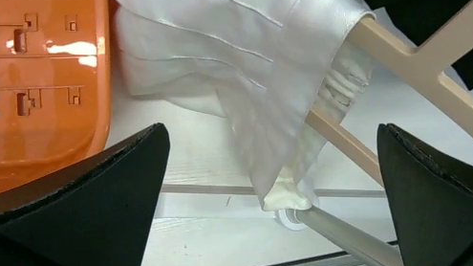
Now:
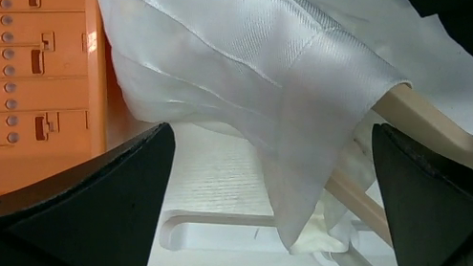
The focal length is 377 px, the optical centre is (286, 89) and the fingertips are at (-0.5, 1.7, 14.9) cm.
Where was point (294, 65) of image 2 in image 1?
[294, 7]
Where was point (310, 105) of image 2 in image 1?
[303, 39]
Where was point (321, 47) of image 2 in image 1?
out of view
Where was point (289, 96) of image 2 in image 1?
[287, 33]
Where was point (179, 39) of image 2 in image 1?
out of view
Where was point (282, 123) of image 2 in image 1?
[278, 61]
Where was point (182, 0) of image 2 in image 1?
out of view
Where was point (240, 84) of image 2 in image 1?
[247, 28]
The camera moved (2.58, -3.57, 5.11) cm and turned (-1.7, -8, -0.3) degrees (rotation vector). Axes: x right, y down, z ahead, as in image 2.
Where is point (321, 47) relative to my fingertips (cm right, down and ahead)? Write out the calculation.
In image 1: out of view, so can't triangulate
Depth by eye ≈ 13.4 cm
Right of the camera = (x - centre x) · depth / focal length = (321 - 286) · 13.4 / 377 = 1.2 cm
Down from the camera = (y - centre y) · depth / focal length = (47 - 89) · 13.4 / 377 = -1.5 cm
From the fingertips = (right, down, depth) - fingertips = (1.2, -1.5, 13.4) - (-0.5, 1.7, 14.9) = (1.7, -3.2, -1.5) cm
Would closing now pinch that exact spot? no
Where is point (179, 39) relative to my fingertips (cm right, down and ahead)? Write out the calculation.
In image 1: out of view, so can't triangulate
Depth by eye ≈ 17.7 cm
Right of the camera = (x - centre x) · depth / focal length = (179 - 286) · 17.7 / 377 = -5.0 cm
Down from the camera = (y - centre y) · depth / focal length = (39 - 89) · 17.7 / 377 = -2.3 cm
From the fingertips = (right, down, depth) - fingertips = (-5.0, -2.3, 17.7) - (-0.5, 1.7, 14.9) = (-4.5, -4.0, 2.8) cm
Would closing now pinch that exact spot? no
